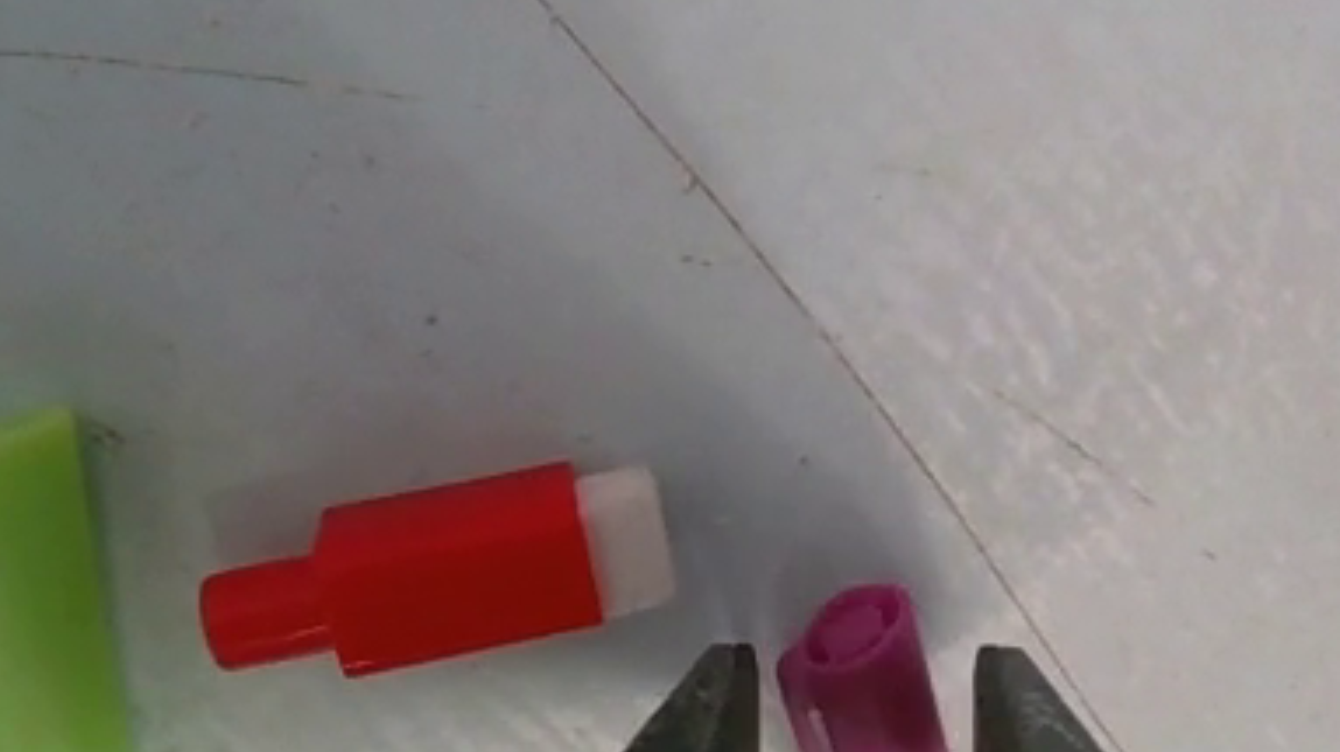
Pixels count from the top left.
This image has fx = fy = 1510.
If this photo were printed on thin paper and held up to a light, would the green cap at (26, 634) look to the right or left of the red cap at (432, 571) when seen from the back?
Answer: right
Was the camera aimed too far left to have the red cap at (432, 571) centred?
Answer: no
